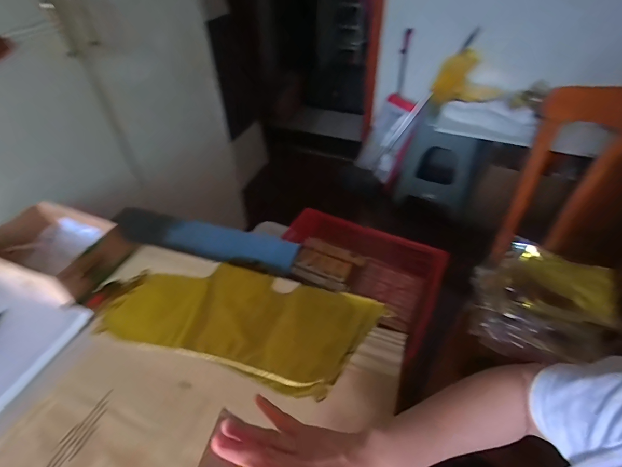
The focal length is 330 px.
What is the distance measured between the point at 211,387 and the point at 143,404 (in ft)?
0.27

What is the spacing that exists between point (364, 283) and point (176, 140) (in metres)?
1.16

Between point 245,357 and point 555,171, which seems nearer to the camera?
point 245,357

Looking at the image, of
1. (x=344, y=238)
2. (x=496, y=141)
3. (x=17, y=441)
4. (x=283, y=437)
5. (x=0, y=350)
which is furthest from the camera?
(x=496, y=141)

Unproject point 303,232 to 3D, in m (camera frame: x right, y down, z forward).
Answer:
(-0.026, -0.004, 1.121)

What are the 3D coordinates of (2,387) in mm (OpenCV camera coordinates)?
(-418, 209, 457)

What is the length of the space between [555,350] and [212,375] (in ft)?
2.36

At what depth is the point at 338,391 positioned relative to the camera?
0.41 meters

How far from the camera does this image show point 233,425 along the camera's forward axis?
0.925 feet

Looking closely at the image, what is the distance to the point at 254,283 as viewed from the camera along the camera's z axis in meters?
0.54

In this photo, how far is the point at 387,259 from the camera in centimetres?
105.7

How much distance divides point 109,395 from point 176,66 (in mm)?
1451

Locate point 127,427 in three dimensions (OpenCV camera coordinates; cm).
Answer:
(-21.7, 23.0, 39.7)

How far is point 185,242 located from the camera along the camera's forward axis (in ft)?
2.08

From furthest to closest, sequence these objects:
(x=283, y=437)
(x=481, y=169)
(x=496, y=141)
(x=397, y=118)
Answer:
(x=397, y=118) → (x=481, y=169) → (x=496, y=141) → (x=283, y=437)

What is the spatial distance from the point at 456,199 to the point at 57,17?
5.701 ft

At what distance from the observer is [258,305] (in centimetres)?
51.0

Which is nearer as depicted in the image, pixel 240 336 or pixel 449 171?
pixel 240 336

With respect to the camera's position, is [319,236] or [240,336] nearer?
[240,336]

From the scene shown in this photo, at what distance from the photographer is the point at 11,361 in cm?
48.0

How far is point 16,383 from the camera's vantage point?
467 millimetres

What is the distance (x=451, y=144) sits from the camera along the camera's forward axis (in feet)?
5.44

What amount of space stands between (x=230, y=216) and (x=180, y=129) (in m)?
0.49
